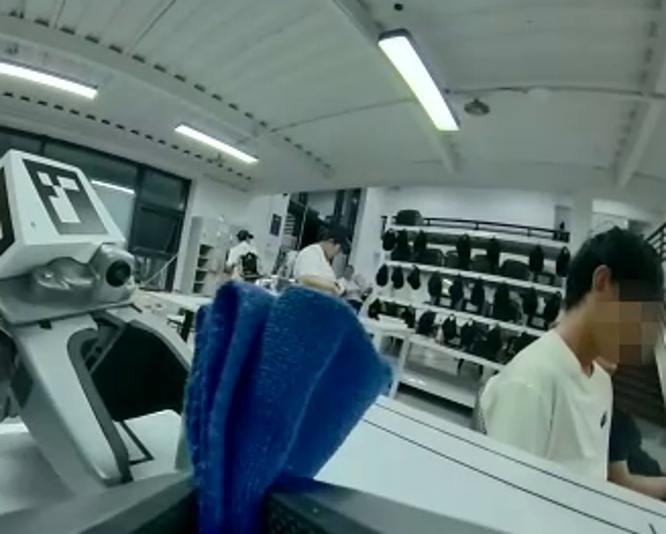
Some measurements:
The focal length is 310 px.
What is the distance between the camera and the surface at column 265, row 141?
I'd estimate 3796 millimeters.
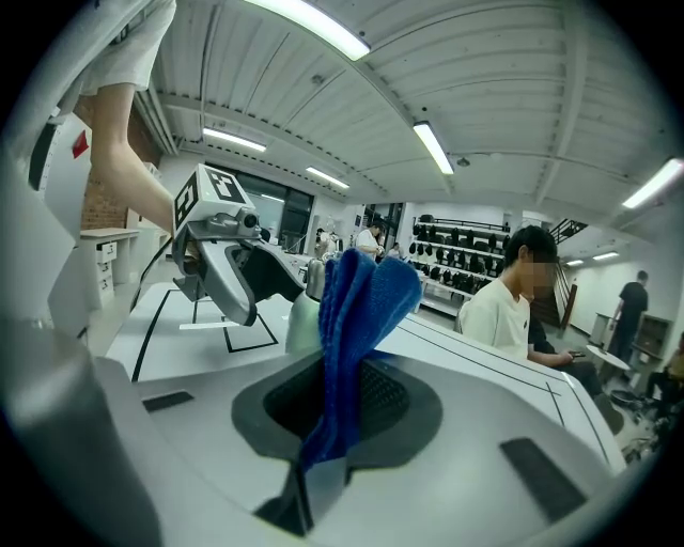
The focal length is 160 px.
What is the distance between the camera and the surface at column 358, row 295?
I'd estimate 95 millimeters.
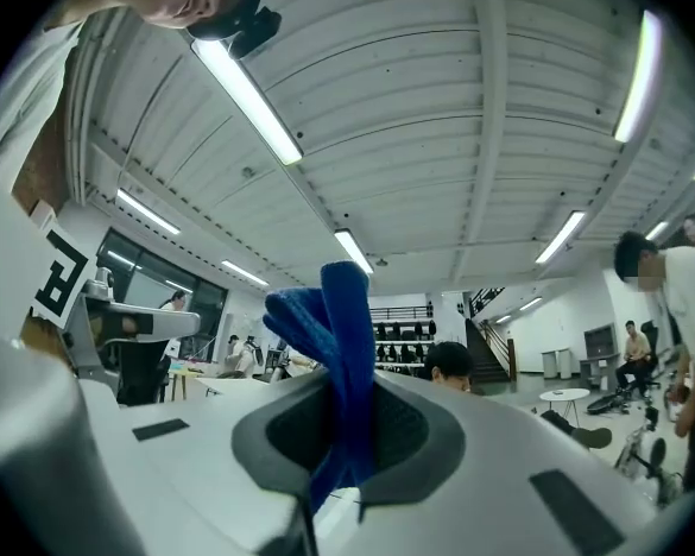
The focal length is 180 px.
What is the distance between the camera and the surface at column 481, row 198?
I'd estimate 1538 millimeters.
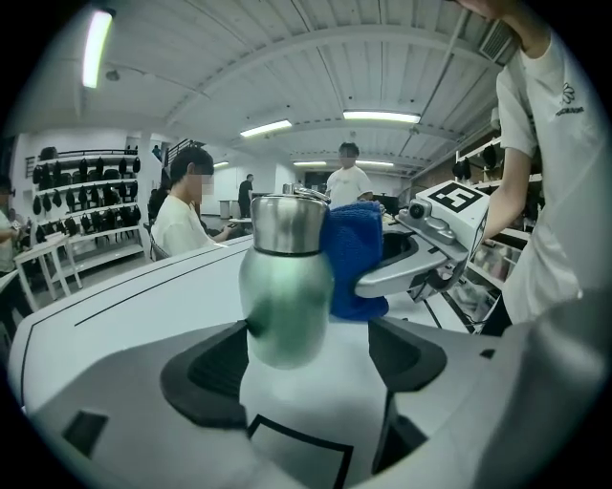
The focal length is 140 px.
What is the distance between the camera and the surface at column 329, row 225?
I'd estimate 104 millimeters.
